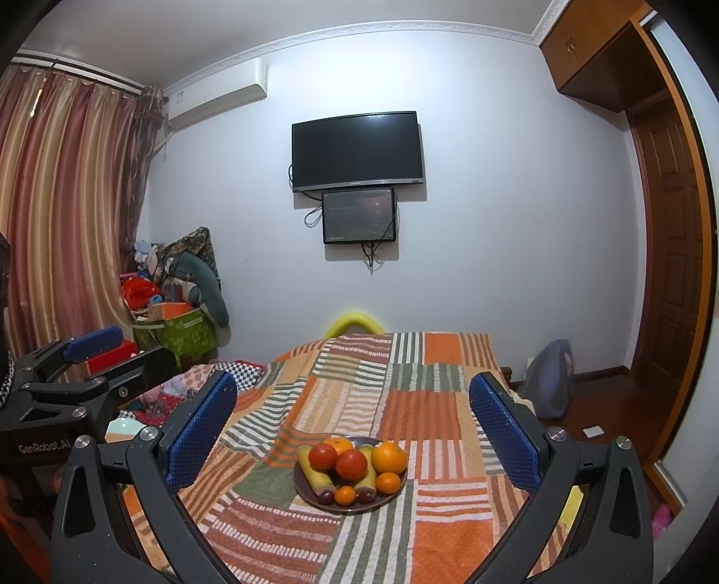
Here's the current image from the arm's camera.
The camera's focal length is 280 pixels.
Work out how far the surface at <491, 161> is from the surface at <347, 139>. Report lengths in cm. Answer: About 82 cm.
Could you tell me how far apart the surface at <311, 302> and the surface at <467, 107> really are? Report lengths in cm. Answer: About 152 cm.
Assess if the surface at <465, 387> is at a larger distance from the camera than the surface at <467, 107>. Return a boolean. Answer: False
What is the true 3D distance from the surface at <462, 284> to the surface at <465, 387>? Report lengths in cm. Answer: About 92 cm.
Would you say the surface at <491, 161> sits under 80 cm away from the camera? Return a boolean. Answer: False
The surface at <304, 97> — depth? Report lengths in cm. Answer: About 140 cm.
